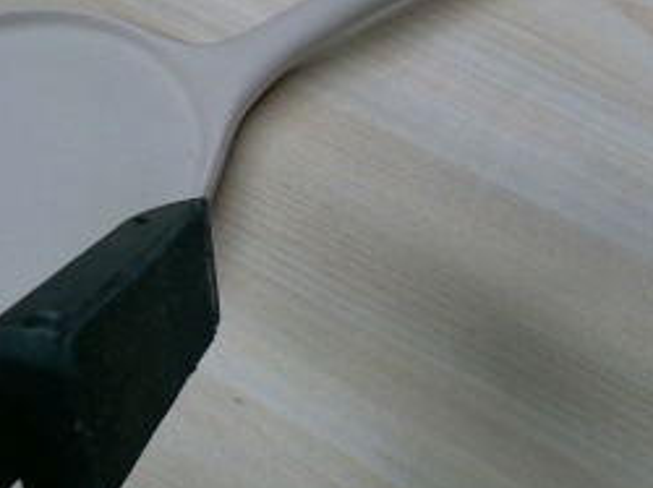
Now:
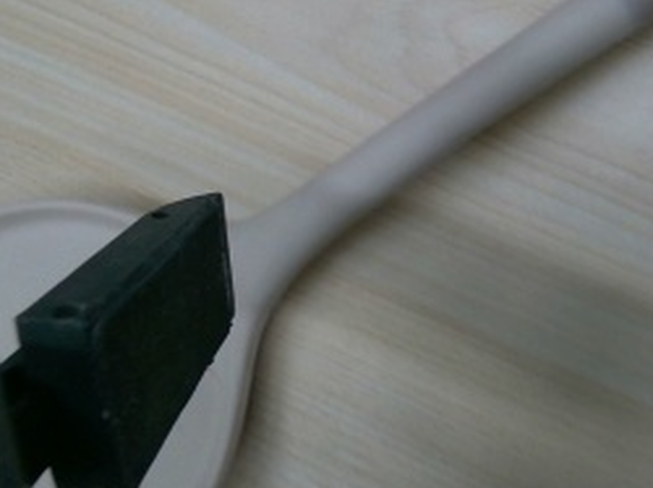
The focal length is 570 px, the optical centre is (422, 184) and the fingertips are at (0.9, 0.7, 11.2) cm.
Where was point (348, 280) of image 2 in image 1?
[311, 101]
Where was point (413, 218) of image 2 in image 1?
[370, 58]
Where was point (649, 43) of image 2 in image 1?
out of view
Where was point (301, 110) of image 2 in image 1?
out of view
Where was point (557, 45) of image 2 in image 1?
out of view
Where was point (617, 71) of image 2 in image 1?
out of view
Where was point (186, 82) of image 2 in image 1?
out of view
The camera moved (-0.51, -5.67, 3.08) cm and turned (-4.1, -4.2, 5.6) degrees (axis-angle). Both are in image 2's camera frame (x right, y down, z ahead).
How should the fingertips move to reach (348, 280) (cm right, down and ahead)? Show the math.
Same point in image 1: (311, 101)
Lens distortion: small
Corrected for the turn = (311, 101) rotated by (4.1, 4.2, -5.6) degrees = (343, 69)
Disparity in y = 69 - 280 = -211 px
Pixels from centre = 69 - 184 = -115 px
Depth = (focal length * move down - pixels from centre * move ahead) / disparity = (570 * (-5.67) - (-115) * 3.08) / (-211) = (-3231.9 - (-354.2)) / (-211) = -2877.7 / (-211) = 13.6 cm
Right of the camera = (x - centre x) * depth / focal length = (348 - 422) * 13.6 / 570 = -1.8 cm
Down from the camera = (y - centre y) * depth / focal length = (280 - 184) * 13.6 / 570 = 2.3 cm
From the fingertips = (right, down, depth) - fingertips = (-1.8, 2.3, 13.6) - (0.9, 0.7, 11.2) = (-2.7, 1.6, 2.4) cm
Would the fingertips close on that exact spot? no
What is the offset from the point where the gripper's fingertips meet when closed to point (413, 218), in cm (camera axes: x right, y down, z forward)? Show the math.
Same point in image 1: (370, 58)
Lens distortion: small
Corrected for the turn = (370, 58) rotated by (4.1, 4.2, -5.6) degrees = (397, 19)
Disparity in y = 19 - 218 = -199 px
Pixels from centre = 19 - 184 = -165 px
Depth = (focal length * move down - pixels from centre * move ahead) / disparity = (570 * (-5.67) - (-165) * 3.08) / (-199) = (-3231.9 - (-508.2)) / (-199) = -2723.7 / (-199) = 13.7 cm
Right of the camera = (x - centre x) * depth / focal length = (413 - 422) * 13.7 / 570 = -0.2 cm
Down from the camera = (y - centre y) * depth / focal length = (218 - 184) * 13.7 / 570 = 0.8 cm
From the fingertips = (right, down, depth) - fingertips = (-0.2, 0.8, 13.7) - (0.9, 0.7, 11.2) = (-1.1, 0.1, 2.5) cm
Would the fingertips close on that exact spot? no
